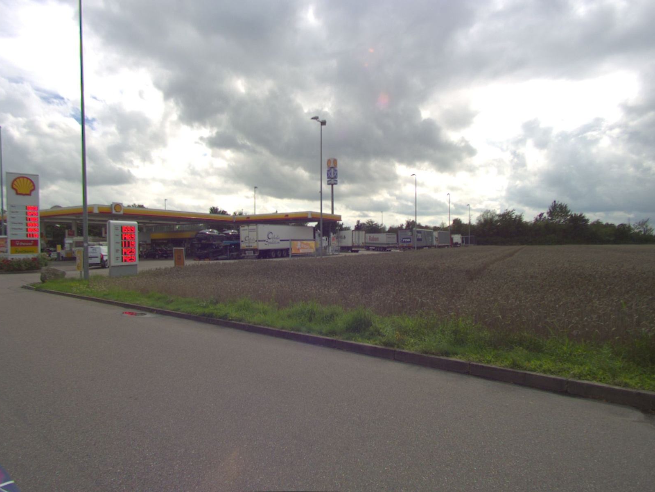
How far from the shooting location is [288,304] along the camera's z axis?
912cm

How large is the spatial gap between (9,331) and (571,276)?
1214 cm

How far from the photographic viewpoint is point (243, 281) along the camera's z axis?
36.9 ft

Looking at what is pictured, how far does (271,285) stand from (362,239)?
65.7m

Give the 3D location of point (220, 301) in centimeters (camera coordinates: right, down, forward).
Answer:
(-263, 133, 979)

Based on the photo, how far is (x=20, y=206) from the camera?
1134 inches

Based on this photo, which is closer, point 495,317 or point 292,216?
point 495,317

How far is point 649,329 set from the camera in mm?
5093

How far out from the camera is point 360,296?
26.4 feet

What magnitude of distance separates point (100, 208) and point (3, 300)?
30984 mm

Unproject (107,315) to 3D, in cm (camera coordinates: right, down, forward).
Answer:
(-516, 157, 919)

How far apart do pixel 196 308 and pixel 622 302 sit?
7.86 metres

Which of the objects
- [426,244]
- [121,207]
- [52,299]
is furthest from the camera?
[426,244]

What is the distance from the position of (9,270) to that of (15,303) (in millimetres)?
20026

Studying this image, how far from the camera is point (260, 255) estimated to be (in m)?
50.3

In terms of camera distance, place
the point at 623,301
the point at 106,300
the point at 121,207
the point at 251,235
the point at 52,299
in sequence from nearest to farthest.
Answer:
the point at 623,301
the point at 106,300
the point at 52,299
the point at 121,207
the point at 251,235

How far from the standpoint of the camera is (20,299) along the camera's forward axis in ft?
40.2

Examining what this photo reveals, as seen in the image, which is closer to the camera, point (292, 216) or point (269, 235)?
point (269, 235)

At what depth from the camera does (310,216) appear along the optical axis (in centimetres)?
5316

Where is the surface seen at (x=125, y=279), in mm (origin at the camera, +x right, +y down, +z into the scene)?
(-8279, 1346, 16133)

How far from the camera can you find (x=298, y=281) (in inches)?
448

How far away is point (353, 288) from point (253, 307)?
7.44 feet

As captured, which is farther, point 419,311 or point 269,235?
point 269,235
